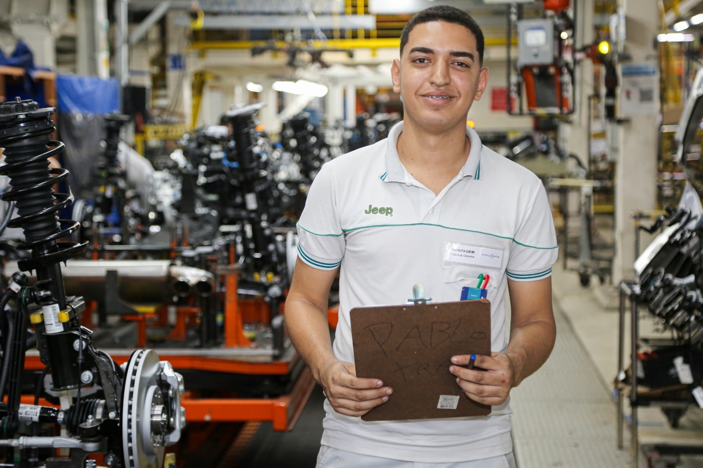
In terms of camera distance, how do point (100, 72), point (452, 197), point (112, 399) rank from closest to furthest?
point (452, 197) < point (112, 399) < point (100, 72)

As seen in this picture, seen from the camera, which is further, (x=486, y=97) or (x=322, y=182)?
(x=486, y=97)

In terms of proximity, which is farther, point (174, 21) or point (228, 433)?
point (174, 21)

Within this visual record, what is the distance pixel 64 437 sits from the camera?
242 cm

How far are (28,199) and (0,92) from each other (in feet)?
23.9

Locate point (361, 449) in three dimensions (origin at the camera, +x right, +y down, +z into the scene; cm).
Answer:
(2, 52, 183)

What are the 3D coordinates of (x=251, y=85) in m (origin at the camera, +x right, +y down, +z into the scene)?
(-2.57, -3.84, 19.41)

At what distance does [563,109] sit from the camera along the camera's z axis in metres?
6.76

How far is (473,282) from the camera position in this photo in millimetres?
1817

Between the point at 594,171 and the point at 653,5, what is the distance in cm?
413

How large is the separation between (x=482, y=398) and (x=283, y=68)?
1653cm

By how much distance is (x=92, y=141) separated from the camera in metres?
11.1

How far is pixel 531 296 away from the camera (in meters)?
1.90

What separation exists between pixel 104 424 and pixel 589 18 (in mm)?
10301

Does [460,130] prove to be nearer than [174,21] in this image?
Yes

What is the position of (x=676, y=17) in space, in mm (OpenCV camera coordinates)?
(5009, -3333, 11594)

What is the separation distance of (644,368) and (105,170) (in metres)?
6.13

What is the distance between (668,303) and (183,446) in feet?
8.81

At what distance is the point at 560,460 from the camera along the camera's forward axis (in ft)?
13.1

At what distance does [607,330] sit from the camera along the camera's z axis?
6.90 meters

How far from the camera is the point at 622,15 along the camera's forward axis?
24.2 feet

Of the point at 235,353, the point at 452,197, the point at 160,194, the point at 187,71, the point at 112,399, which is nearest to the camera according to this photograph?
the point at 452,197

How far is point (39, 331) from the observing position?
2.44 metres
